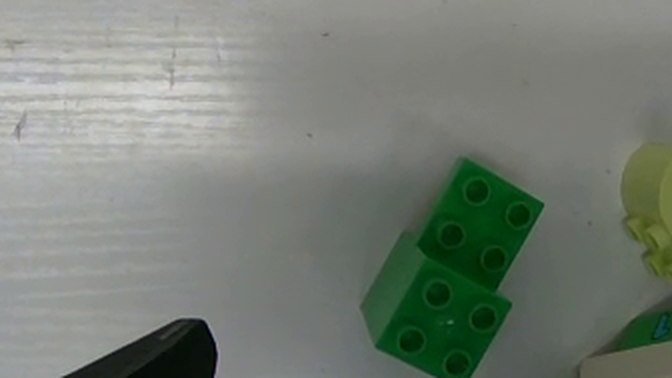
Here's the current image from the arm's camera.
Would the half-hidden green brick at (477, 229) be on the right or left hand side of a person looking over the camera's shoulder? Answer: right
If the photo is revealed on screen with a downward wipe, which of the half-hidden green brick at (477, 229) or the dark green stepped brick at (433, 319) shows up first? Answer: the half-hidden green brick
